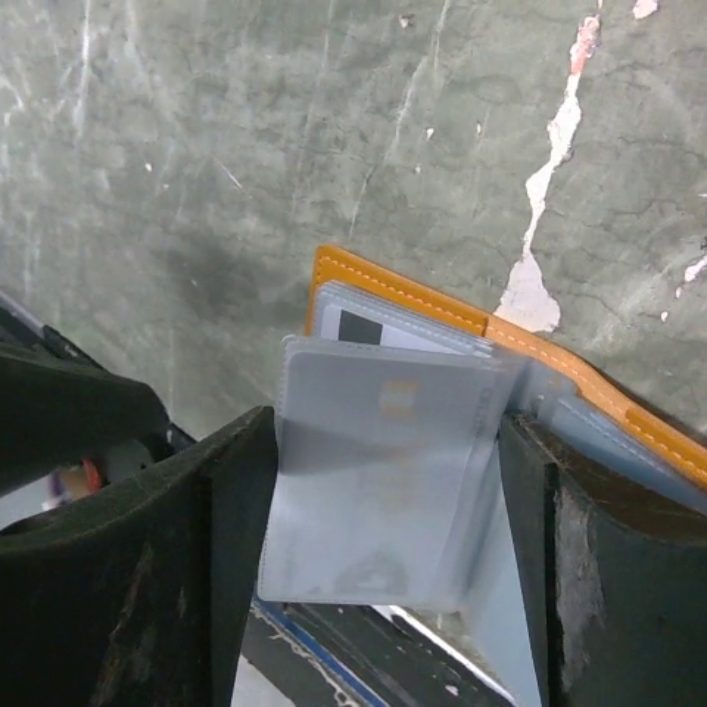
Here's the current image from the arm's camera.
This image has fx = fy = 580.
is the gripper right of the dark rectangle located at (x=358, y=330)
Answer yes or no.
Yes
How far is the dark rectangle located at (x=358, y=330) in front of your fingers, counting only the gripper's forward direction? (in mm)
Looks like 22 millimetres.
